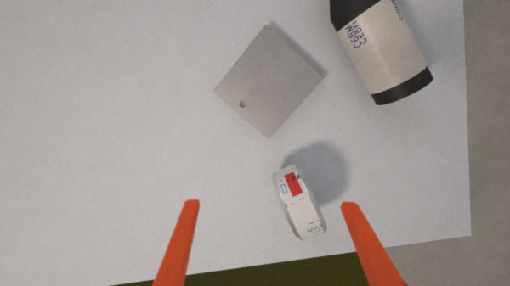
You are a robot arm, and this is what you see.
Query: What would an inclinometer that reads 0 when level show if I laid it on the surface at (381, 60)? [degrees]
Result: 35
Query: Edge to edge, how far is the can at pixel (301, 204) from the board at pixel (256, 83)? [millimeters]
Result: 41
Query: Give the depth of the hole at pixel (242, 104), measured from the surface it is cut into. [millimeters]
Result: 5
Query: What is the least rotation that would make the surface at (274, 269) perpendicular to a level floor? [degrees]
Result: 0
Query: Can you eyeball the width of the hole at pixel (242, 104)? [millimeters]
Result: 9
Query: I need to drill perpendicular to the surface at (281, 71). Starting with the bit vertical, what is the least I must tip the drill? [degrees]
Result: 0
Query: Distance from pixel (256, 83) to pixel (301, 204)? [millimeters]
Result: 148
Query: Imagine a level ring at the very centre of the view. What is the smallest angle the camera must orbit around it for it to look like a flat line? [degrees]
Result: 80
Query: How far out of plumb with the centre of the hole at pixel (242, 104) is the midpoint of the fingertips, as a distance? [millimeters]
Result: 49
